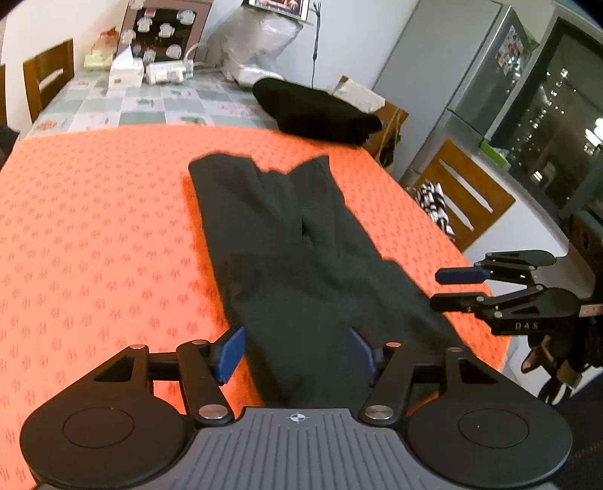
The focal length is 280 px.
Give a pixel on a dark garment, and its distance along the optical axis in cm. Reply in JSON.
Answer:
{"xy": [286, 241], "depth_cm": 27.0}

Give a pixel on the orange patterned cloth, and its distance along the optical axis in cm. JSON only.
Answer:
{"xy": [94, 234], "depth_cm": 23.4}

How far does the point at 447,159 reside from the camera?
1028mm

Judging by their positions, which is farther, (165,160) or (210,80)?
(210,80)

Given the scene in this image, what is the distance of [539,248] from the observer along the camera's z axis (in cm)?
122.4

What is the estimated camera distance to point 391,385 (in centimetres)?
7.1

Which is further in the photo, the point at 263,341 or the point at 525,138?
the point at 525,138

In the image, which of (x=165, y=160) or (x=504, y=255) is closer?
(x=504, y=255)

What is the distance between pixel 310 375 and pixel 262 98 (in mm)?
659

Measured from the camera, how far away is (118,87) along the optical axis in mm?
502

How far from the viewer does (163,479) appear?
37mm

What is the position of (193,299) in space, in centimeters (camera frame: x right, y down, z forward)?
(-9.1, 3.2, 23.2)

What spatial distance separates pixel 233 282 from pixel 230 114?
0.502m

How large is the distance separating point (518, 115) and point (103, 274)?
81.56 inches

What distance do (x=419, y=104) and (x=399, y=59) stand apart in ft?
1.020

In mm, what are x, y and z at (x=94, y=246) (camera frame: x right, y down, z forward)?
(-198, -17, 223)

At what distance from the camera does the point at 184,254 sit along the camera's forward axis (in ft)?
0.857

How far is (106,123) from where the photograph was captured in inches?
14.90

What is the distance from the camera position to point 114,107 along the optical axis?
432 millimetres
